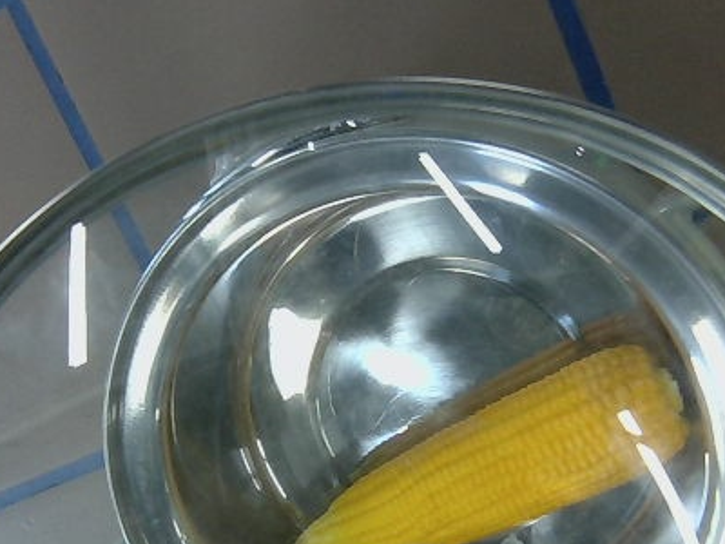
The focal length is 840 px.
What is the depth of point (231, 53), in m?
0.403
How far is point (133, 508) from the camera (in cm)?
25.9
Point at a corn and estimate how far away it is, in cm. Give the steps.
Pixel: (564, 439)
Opposite edges: (459, 422), (510, 526)
Size in the image = sqrt((510 - 459)**2 + (526 - 422)**2) = 116 px
True size ~ 4.6 cm
Distance = focal length * true size / size in the image = 840 * 4.6 / 116 = 33.3 cm
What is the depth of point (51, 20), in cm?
42.2
